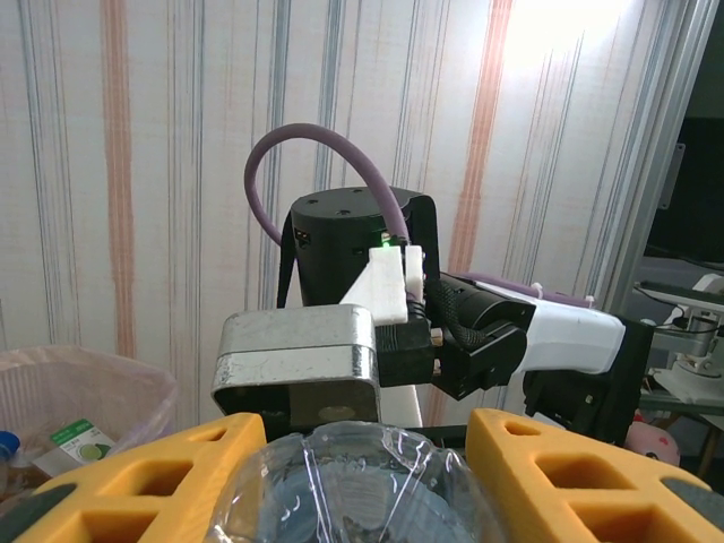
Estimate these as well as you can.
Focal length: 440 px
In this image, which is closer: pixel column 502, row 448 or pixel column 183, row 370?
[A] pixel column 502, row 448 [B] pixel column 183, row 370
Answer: A
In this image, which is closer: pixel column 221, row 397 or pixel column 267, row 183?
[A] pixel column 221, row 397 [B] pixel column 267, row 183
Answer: A
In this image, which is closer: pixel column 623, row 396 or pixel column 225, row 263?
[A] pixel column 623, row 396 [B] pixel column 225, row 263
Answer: A
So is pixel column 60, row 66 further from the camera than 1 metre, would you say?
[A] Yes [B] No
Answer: B
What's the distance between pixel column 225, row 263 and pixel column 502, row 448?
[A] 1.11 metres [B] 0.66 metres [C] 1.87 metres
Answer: B
